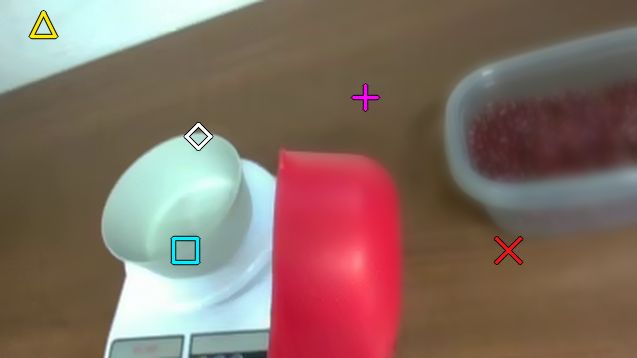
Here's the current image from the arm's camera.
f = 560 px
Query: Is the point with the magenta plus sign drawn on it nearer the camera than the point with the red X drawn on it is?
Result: no
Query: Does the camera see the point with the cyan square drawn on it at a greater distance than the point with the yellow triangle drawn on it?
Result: no
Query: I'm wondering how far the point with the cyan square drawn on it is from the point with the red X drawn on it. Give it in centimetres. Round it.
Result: ~22 centimetres
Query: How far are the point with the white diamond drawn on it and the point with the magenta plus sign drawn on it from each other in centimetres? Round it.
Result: ~17 centimetres
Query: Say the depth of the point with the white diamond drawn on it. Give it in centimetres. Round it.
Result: ~44 centimetres
